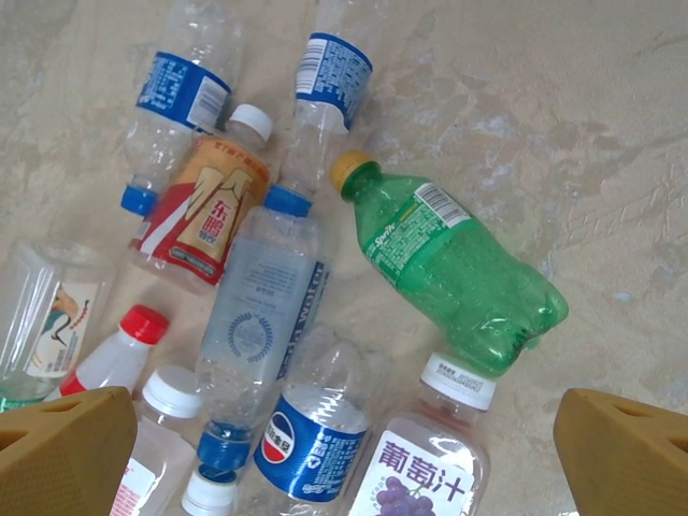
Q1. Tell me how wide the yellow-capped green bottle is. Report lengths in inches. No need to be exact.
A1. Approx. 2 inches

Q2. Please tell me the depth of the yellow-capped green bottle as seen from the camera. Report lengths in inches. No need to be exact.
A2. Approx. 8 inches

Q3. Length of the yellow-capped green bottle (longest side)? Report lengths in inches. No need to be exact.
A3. Approx. 6 inches

